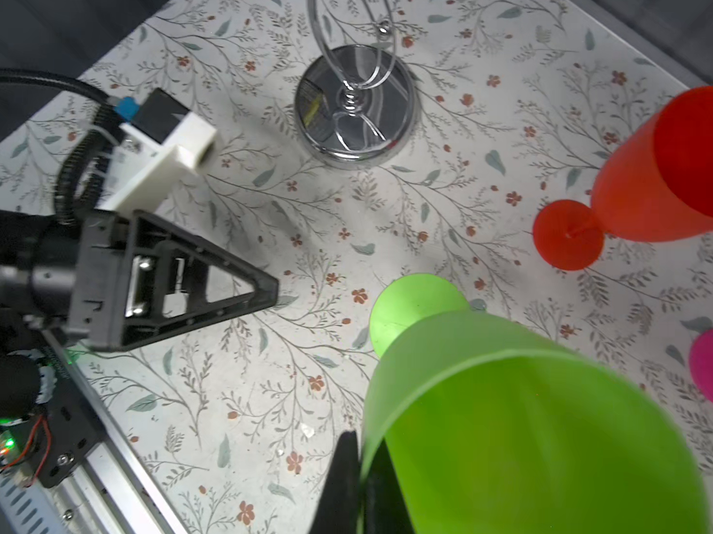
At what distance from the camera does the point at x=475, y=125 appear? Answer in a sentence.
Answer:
Its depth is about 38.3 centimeters.
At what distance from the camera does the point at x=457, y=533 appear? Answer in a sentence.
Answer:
Its depth is about 11.6 centimeters.
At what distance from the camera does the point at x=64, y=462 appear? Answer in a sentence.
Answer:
Its depth is about 33.3 centimeters.
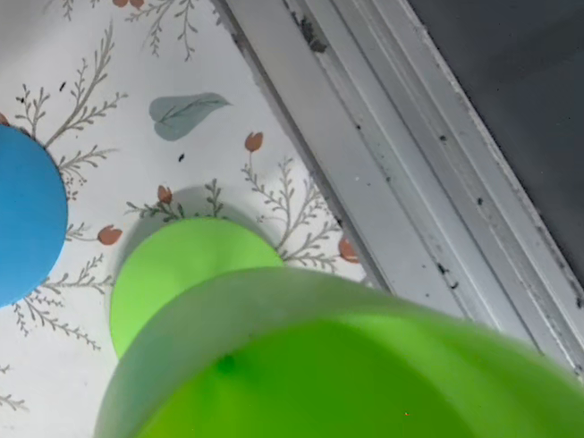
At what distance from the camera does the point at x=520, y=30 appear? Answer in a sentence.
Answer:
Its depth is about 25.5 centimeters.
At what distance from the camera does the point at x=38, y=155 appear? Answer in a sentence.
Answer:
Its depth is about 23.2 centimeters.
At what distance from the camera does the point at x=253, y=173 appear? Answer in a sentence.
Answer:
Its depth is about 25.4 centimeters.
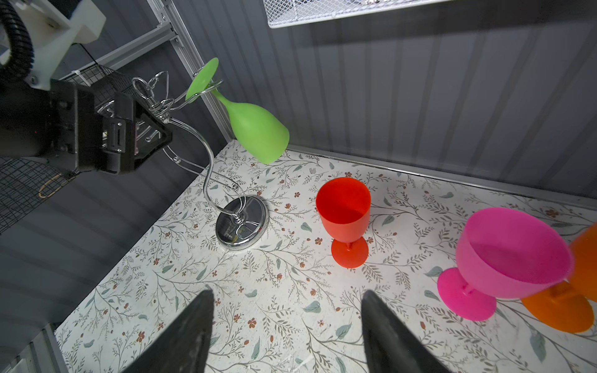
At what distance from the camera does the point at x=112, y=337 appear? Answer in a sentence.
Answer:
Its depth is about 46.4 centimeters.
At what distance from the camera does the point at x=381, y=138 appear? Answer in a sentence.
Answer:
Its depth is about 53.7 centimeters.
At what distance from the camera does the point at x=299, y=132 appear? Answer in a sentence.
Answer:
Its depth is about 68.7 centimeters.
